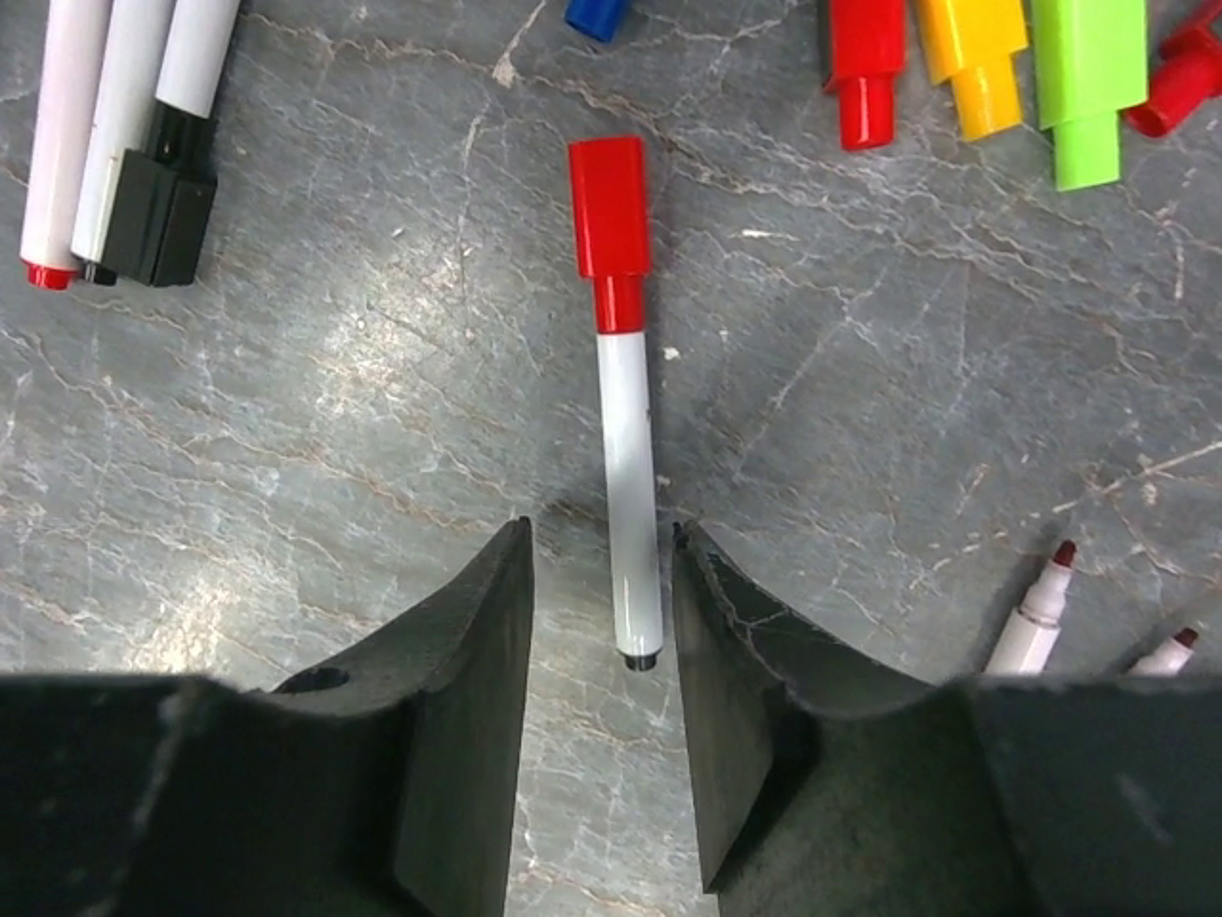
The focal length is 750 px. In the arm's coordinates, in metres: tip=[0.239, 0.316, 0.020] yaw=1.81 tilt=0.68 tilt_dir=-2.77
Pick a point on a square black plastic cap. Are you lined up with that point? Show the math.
Square black plastic cap: pixel (163, 205)
Going straight down, the gripper lands at: (603, 540)
Error right in the picture ≈ -0.083 m
Error up in the picture ≈ 0.065 m
Picture right, in the arm's axes = (cos(yaw), sin(yaw)) = (cos(1.81), sin(1.81)) = (-0.237, 0.972)
Picture up, in the arm's axes = (-sin(yaw), cos(yaw)) = (-0.972, -0.237)
Move = error right × picture right + error up × picture up = -0.083 × (-0.237, 0.972) + 0.065 × (-0.972, -0.237) = (-0.044, -0.096) m
Goal = tip + move = (0.239, 0.316) + (-0.044, -0.096) = (0.195, 0.220) m
Distance to move = √((-0.044)² + (-0.096)²) = 0.106 m
Lined up (within 0.02 m)? 0.106 ≥ 0.02, so no
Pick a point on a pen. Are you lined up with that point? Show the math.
Pen: pixel (604, 167)
Going straight down, the gripper lands at: (603, 540)
Error right in the picture ≈ 0.001 m
Error up in the picture ≈ 0.070 m
Picture right, in the arm's axes = (cos(yaw), sin(yaw)) = (cos(1.81), sin(1.81)) = (-0.237, 0.972)
Picture up, in the arm's axes = (-sin(yaw), cos(yaw)) = (-0.972, -0.237)
Move = error right × picture right + error up × picture up = 0.001 × (-0.237, 0.972) + 0.070 × (-0.972, -0.237) = (-0.068, -0.016) m
Goal = tip + move = (0.239, 0.316) + (-0.068, -0.016) = (0.171, 0.300) m
Distance to move = √((-0.068)² + (-0.016)²) = 0.070 m
Lined up (within 0.02 m)? 0.070 ≥ 0.02, so no
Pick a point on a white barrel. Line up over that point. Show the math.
White barrel: pixel (121, 125)
Going straight down, the gripper lands at: (603, 540)
Error right in the picture ≈ -0.090 m
Error up in the picture ≈ 0.080 m
Picture right, in the arm's axes = (cos(yaw), sin(yaw)) = (cos(1.81), sin(1.81)) = (-0.237, 0.972)
Picture up, in the arm's axes = (-sin(yaw), cos(yaw)) = (-0.972, -0.237)
Move = error right × picture right + error up × picture up = -0.090 × (-0.237, 0.972) + 0.080 × (-0.972, -0.237) = (-0.056, -0.106) m
Goal = tip + move = (0.239, 0.316) + (-0.056, -0.106) = (0.183, 0.210) m
Distance to move = √((-0.056)² + (-0.106)²) = 0.120 m
Already lined up (within 0.02 m)? 0.120 ≥ 0.02, so no
